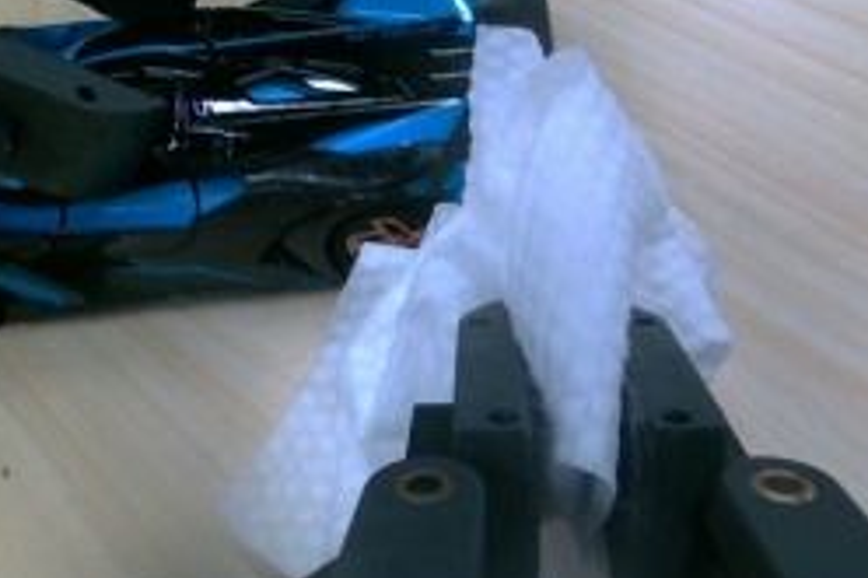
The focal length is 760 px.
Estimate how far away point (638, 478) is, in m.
0.066
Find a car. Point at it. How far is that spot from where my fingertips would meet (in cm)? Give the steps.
Where the fingertips would meet: at (549, 361), depth ≈ 11.2 cm
Car: at (302, 169), depth ≈ 13.0 cm
Ahead = object depth − fingertip depth = 13.0 − 11.2 = 1.8 cm
Right of the fingertips ≈ -4.1 cm
Down from the fingertips ≈ -3.2 cm
Total distance = √(ahead² + right² + down²) = √(1.8² + (-4.1)² + (-3.2)²) = 5.5 cm
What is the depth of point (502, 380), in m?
0.072
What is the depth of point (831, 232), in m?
0.141
